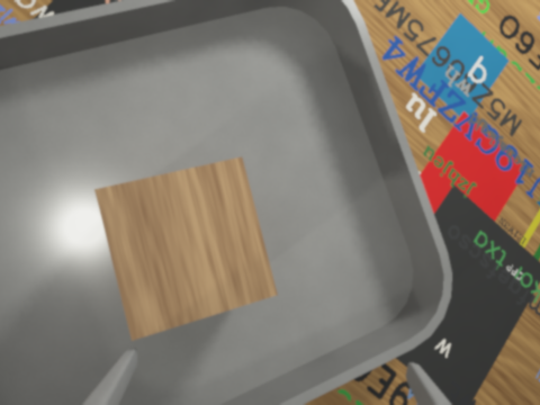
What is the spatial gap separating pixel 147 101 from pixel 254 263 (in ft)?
0.34

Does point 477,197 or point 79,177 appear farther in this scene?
point 477,197

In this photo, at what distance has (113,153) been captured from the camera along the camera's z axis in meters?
0.18

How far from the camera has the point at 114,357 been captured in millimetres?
172

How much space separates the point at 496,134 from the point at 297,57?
5.31 inches

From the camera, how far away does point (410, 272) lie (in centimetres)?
21.3

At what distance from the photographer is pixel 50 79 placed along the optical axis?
0.571ft

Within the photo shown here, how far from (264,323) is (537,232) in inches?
7.14

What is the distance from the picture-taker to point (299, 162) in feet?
0.66

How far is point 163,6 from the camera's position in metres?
0.17

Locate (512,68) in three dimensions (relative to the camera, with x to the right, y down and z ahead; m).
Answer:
(0.155, -0.086, 0.246)

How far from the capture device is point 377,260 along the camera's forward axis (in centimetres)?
20.9

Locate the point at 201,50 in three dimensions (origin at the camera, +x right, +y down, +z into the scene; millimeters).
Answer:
(-36, -79, 193)

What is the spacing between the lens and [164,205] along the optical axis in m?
0.13

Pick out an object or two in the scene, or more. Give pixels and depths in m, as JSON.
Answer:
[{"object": "tray", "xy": [137, 111], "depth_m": 0.183}, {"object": "cube", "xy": [185, 245], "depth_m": 0.132}]

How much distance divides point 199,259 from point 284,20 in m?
0.14

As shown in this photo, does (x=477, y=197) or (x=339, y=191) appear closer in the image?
(x=339, y=191)

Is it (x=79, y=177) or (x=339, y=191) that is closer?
(x=79, y=177)
